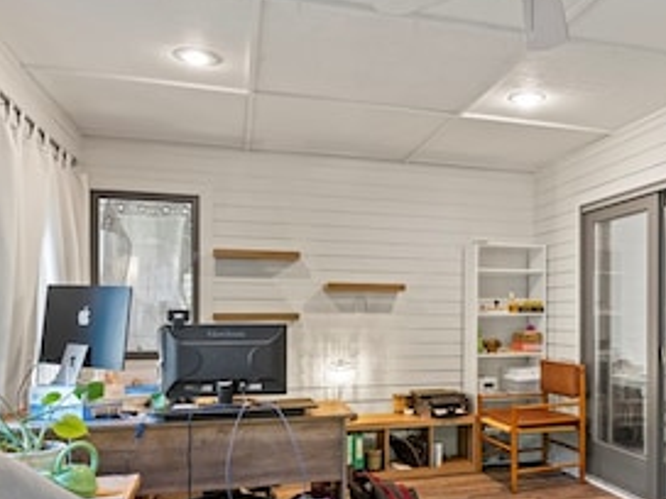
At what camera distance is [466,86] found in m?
3.71

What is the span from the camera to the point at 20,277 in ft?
11.7

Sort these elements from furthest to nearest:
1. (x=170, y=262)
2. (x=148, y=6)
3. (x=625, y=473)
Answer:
1. (x=170, y=262)
2. (x=625, y=473)
3. (x=148, y=6)

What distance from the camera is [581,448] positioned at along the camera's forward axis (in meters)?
4.50

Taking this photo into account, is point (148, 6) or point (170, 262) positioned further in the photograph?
point (170, 262)

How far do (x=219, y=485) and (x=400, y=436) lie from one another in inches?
94.5

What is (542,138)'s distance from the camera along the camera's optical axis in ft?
15.2

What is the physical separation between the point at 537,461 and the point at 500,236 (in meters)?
1.93

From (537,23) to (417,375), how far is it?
145 inches

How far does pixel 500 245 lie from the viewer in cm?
540

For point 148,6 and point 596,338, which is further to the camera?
point 596,338

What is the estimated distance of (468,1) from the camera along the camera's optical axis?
275cm

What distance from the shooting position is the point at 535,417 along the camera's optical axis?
4.68m

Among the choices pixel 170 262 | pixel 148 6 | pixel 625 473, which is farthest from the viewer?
pixel 170 262

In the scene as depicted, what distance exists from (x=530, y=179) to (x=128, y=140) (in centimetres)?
315

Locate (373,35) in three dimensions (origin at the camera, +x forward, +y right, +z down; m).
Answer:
(3.17, 0.22, -0.95)

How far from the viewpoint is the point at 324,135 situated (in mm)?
4865

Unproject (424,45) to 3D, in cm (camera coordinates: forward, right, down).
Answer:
(322, 46, -94)

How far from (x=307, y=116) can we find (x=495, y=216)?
6.55 ft

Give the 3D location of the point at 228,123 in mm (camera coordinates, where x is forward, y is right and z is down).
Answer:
(4733, -616, -793)

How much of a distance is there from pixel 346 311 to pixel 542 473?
1.99 meters

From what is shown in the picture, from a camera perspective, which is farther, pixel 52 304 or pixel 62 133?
pixel 62 133

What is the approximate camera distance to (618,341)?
443 cm
